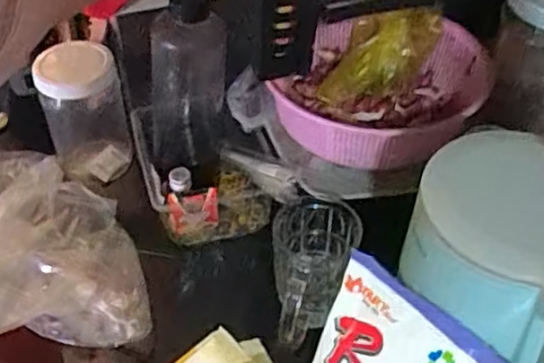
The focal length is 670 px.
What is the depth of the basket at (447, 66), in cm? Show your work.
Edge pixels: (266, 85), (493, 82)
Physical size: about 22.9 cm
Size in pixels = sqrt((493 - 266)^2 + (85 - 82)^2) = 227 px
Depth = focal length * physical size / size in pixels = 670 * 22.9 / 227 = 67.6 cm
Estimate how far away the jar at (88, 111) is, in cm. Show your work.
Edge pixels: (66, 41), (105, 183)
Physical size: about 17.4 cm
Size in pixels = sqrt((105 - 66)^2 + (183 - 41)^2) = 147 px
Depth = focal length * physical size / size in pixels = 670 * 17.4 / 147 = 79.3 cm
